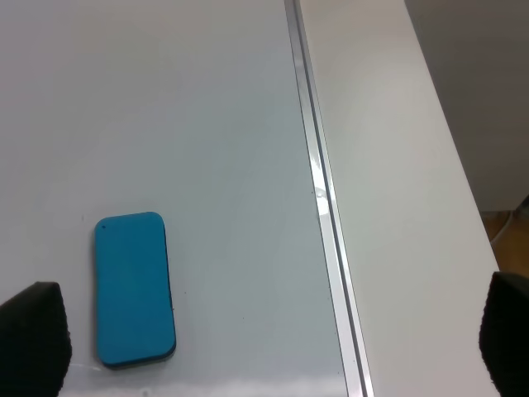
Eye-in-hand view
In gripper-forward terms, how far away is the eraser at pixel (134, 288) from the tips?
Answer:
Roughly 0.230m.
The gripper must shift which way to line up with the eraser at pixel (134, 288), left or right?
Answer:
Hmm, left.
